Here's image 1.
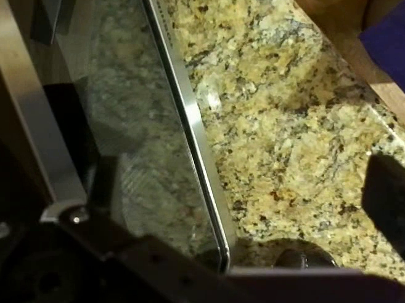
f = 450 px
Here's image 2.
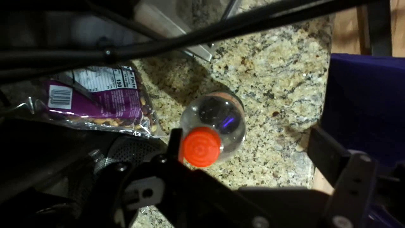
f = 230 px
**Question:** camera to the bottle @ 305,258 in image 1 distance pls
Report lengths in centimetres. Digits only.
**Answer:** 47.8

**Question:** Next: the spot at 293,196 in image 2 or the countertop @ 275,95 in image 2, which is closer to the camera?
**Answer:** spot at 293,196 in image 2

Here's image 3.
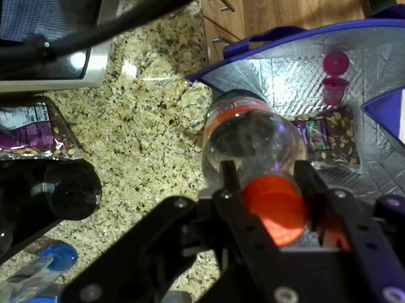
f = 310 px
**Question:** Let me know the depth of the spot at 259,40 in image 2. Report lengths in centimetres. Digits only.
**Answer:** 36.7

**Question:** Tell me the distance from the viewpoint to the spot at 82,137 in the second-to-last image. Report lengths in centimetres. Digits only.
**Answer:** 31.1

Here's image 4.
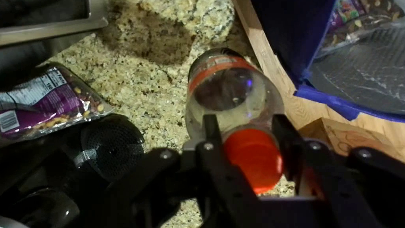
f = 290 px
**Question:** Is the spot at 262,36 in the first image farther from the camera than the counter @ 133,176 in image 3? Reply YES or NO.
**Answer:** NO

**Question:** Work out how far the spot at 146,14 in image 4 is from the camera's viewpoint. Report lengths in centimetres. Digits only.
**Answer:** 46.5

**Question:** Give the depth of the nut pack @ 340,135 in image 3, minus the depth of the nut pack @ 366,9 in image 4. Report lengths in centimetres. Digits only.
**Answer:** 8.8

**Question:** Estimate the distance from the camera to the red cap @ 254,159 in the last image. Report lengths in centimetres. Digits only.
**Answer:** 13.8

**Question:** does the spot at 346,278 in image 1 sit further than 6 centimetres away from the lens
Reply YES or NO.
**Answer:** YES

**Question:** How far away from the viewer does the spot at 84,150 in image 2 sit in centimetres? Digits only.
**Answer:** 29.8

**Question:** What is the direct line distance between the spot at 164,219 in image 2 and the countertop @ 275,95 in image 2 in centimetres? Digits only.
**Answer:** 30.6

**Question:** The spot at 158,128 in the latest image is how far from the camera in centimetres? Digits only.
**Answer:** 53.7

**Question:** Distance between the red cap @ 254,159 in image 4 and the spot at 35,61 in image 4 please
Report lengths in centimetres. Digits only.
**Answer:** 48.0

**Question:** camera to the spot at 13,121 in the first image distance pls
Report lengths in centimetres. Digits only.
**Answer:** 16.4

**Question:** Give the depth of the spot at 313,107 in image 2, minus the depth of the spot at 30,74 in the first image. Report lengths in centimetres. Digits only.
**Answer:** 19.7

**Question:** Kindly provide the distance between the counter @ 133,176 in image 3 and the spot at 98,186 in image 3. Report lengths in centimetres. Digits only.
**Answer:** 7.6

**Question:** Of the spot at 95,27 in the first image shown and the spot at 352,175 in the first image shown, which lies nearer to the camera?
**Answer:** spot at 95,27 in the first image shown

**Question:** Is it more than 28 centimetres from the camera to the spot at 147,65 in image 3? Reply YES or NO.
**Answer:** YES

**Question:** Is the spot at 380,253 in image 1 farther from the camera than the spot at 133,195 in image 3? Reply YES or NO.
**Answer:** NO

